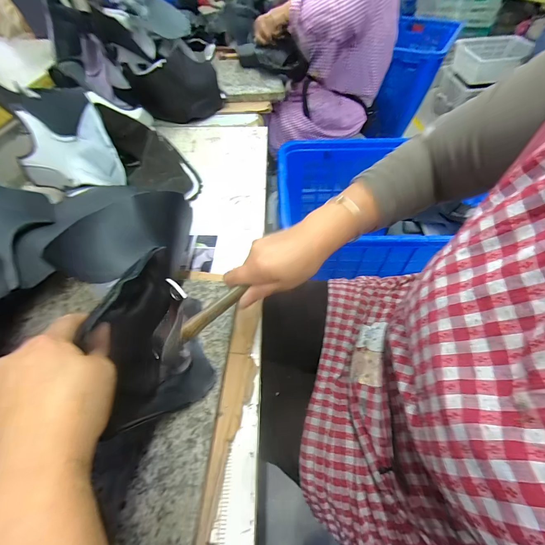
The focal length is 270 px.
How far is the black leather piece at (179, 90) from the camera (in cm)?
75.8
